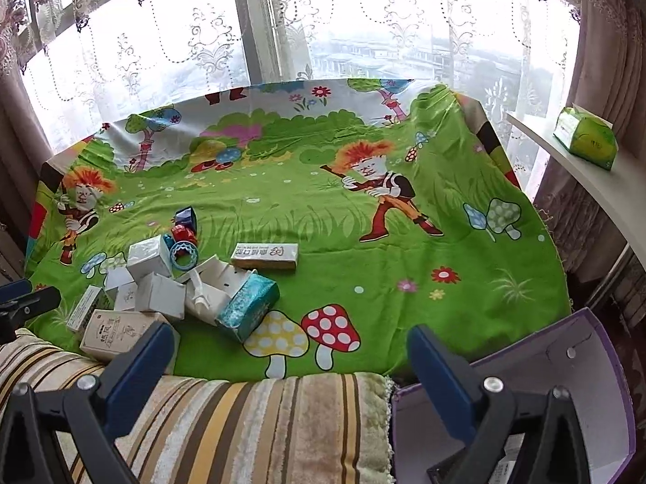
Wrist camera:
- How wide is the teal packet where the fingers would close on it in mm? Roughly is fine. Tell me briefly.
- Somewhere near 37 mm.
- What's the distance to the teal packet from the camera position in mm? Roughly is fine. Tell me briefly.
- Approximately 270 mm.
